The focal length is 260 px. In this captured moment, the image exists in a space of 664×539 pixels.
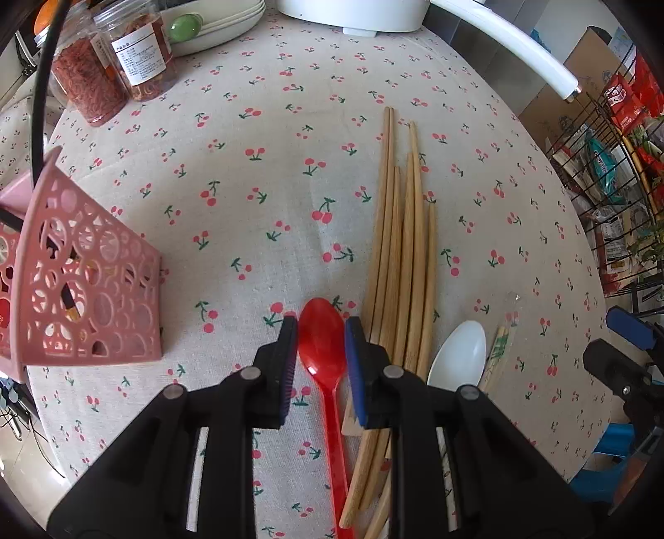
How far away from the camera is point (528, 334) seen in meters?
0.134

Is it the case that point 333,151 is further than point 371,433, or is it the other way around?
point 333,151

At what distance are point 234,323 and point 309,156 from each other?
116 millimetres

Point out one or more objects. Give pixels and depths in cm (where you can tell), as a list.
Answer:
- red plastic spoon (323, 356): 11.6 cm
- white spoon (458, 358): 11.7 cm
- pink lattice holder (79, 290)

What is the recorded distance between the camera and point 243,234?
0.470ft

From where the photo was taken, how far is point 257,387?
74 mm

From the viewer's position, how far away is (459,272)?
145 millimetres

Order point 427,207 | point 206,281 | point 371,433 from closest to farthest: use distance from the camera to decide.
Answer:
point 371,433 < point 206,281 < point 427,207

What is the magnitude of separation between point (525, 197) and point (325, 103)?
19.3 centimetres

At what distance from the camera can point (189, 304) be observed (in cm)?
13.0

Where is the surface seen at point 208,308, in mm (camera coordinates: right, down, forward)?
(-62, 26, 130)

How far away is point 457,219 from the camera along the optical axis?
0.156 metres

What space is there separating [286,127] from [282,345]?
0.490ft

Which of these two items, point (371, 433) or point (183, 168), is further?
point (183, 168)

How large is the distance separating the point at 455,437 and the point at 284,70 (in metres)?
0.278

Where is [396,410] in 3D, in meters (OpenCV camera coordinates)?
(0.023, 0.046, 0.066)

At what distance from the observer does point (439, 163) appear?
0.170 meters

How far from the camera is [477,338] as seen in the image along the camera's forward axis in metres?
0.115
